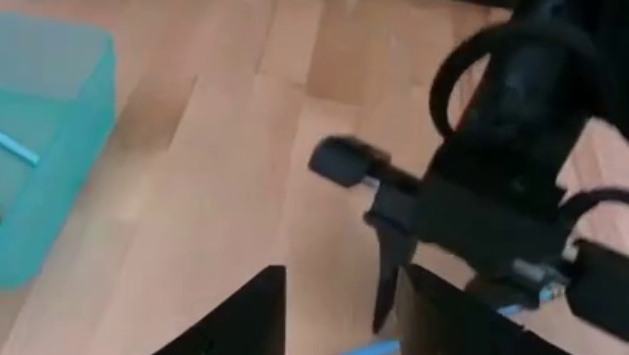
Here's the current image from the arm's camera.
From the tips of the fingers, how far forward along the approach axis is the teal tray at (47,215) in meters? 0.186 metres
Does reaching the teal tray at (47,215) mean moving the hand left or right? left
